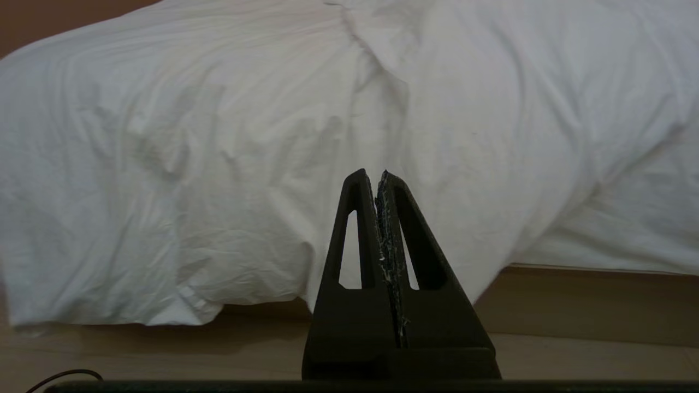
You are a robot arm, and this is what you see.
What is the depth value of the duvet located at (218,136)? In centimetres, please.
The duvet located at (218,136) sits about 45.6 cm away.
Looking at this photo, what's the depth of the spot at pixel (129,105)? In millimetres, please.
Close to 505 mm.
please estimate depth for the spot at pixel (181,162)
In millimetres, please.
Somewhere near 496 mm.
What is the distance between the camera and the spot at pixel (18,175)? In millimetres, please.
Estimated at 536 mm.
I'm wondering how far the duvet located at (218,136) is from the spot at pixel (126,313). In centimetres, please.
Estimated: 33.7 cm.
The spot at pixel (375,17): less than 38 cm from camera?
No
